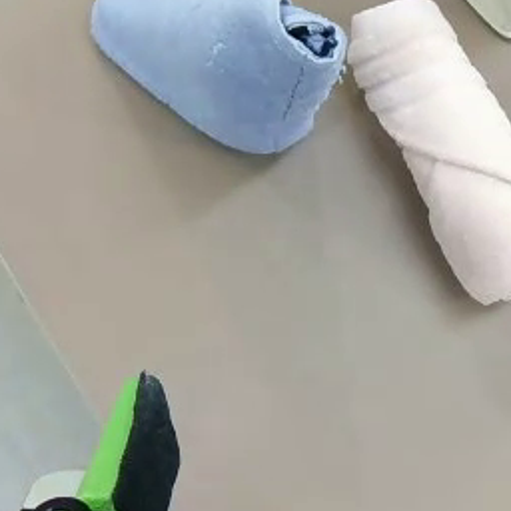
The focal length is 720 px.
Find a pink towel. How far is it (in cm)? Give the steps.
Pixel: (494, 212)
Endpoints: (410, 169), (506, 120)
Span in pixels = √((506 − 410)² + (169 − 120)²) = 108 px
True span ≈ 7.5 cm
Distance = focal length × true span / span in pixels = 720 × 7.5 / 108 = 50.0 cm
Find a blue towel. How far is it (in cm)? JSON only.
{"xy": [244, 62], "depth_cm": 38.8}
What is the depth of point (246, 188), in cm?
51.7
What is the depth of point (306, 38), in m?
0.358
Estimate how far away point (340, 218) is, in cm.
51.9
